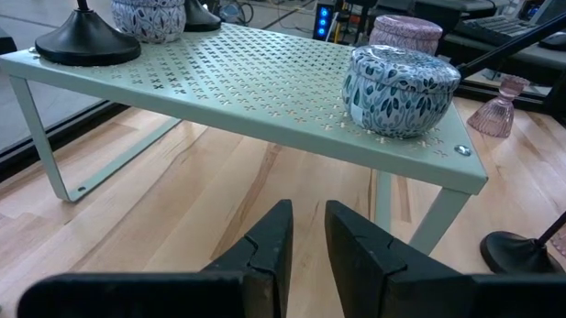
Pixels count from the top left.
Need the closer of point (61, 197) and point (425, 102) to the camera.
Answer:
Point (425, 102)
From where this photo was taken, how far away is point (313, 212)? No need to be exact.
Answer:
11 in
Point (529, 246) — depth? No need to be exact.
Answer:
10 in
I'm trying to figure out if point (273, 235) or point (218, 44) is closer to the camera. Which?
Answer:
Point (273, 235)
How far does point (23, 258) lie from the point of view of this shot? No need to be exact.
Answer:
8 in
